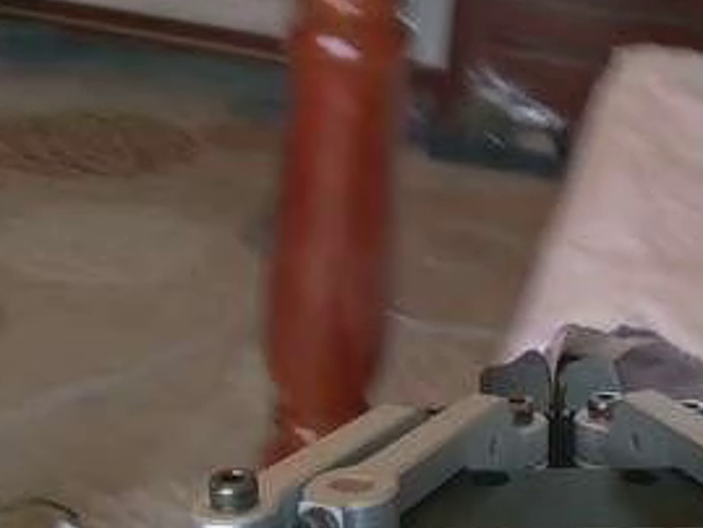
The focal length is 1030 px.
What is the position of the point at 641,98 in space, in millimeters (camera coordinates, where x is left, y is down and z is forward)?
(-413, -235, 1423)

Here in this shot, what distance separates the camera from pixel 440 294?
2231 mm

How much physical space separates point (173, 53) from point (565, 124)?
1528 mm

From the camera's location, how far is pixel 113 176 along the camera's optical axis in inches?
106.48

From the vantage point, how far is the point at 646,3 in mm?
3015

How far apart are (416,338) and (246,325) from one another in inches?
12.86

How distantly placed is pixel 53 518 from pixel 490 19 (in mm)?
2182

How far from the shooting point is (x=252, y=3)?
3.092 meters

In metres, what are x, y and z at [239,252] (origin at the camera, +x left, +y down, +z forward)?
(0.243, -0.030, 2.347)

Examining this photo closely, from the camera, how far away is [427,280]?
2.280 m

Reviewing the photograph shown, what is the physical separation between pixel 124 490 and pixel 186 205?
1.099 m

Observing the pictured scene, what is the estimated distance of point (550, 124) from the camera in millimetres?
3173

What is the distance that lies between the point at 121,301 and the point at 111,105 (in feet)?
4.299

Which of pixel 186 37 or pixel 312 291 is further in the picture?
pixel 186 37

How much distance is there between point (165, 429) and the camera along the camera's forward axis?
5.613 ft

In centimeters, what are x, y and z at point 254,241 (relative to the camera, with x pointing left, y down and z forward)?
(21.4, -5.4, 240.1)

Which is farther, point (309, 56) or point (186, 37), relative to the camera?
point (186, 37)

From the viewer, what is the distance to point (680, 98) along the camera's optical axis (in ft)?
4.686

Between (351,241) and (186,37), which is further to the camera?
(186,37)

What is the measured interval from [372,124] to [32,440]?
113.9 centimetres

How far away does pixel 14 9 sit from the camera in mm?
3273
